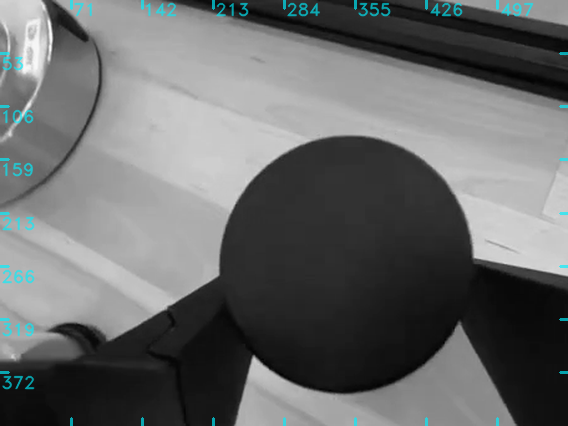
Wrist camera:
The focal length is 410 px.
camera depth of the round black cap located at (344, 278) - 0.072 meters
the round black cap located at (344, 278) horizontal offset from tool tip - 0.007 meters left
